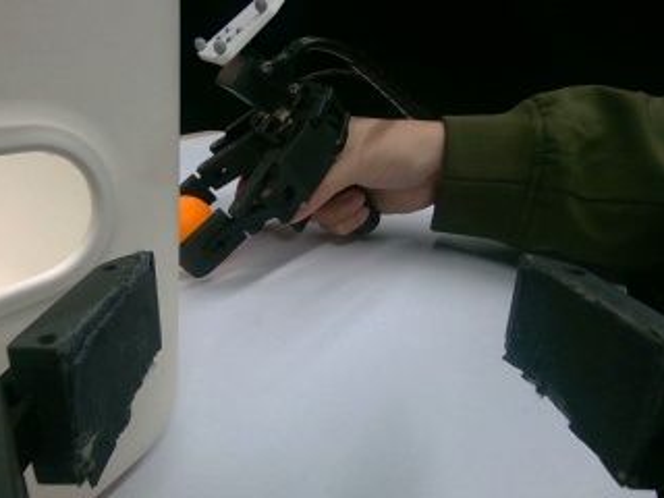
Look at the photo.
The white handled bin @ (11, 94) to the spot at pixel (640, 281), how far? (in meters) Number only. 0.34
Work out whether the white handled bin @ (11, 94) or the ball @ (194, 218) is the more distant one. ball
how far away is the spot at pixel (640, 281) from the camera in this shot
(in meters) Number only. 0.30
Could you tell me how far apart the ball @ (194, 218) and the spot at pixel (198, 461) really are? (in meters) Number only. 0.16
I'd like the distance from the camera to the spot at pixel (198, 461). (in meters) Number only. 0.15
